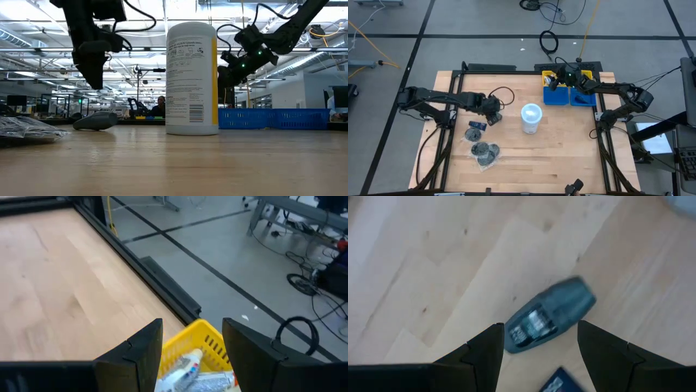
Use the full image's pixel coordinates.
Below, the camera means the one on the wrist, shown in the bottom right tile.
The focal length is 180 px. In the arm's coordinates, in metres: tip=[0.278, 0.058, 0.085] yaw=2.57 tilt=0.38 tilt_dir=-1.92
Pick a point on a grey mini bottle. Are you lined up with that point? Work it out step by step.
Grey mini bottle: pixel (550, 321)
Where the gripper would land: (539, 317)
Error right in the image: about 0.010 m
Error up in the image: about -0.003 m
Image right, in the arm's axes = (cos(yaw), sin(yaw)) = (cos(2.57), sin(2.57)) = (-0.841, 0.541)
Image up, in the arm's axes = (-sin(yaw), cos(yaw)) = (-0.541, -0.841)
Move = error right * image right + error up * image up = 0.010 * (-0.841, 0.541) + (-0.003) * (-0.541, -0.841) = (-0.007, 0.008) m
Target = tip + move = (0.278, 0.058) + (-0.007, 0.008) = (0.271, 0.066) m
Length of the move = sqrt((-0.007)^2 + 0.008^2) = 0.011 m
Lined up (within 0.02 m)? 0.011 < 0.02, so yes
